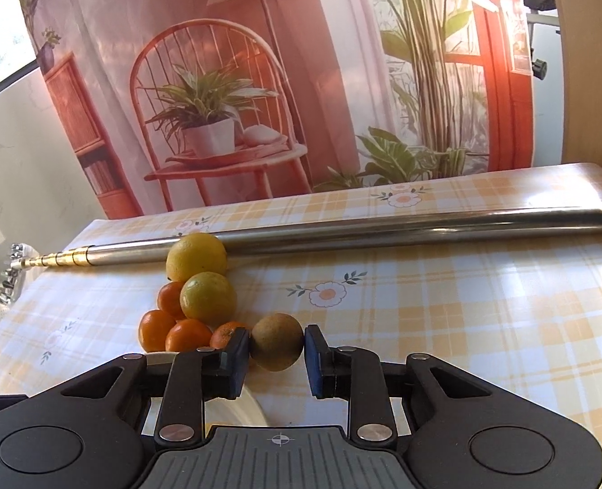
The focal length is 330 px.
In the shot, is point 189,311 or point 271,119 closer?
point 189,311

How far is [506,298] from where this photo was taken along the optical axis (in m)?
0.22

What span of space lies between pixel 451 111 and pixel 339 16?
10.80 inches

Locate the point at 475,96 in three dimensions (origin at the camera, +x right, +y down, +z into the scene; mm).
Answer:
(332, -278, 529)

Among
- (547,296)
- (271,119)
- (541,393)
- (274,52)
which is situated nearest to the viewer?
(541,393)

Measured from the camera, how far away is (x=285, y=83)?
2.079ft

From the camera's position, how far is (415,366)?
0.283 feet

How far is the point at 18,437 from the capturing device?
0.04 m

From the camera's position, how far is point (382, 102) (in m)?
0.61

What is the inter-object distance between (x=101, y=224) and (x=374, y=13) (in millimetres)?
652

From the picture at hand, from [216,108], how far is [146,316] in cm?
57.5

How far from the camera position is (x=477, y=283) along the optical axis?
24.1cm

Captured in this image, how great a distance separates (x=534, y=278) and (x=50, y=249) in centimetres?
153.6

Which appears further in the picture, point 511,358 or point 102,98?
point 102,98

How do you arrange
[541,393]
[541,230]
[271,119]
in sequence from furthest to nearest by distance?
[271,119], [541,230], [541,393]

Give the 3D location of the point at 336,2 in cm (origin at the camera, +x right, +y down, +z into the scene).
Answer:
(7.3, -44.4, 50.1)

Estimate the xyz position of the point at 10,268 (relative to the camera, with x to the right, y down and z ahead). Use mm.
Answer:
(-601, 45, 506)

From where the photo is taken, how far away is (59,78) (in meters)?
0.70

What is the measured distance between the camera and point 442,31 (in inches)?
18.87

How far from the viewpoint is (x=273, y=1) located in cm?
52.0

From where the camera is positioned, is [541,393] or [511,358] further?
[511,358]

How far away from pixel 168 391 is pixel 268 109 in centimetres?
68.8

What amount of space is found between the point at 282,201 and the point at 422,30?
413mm
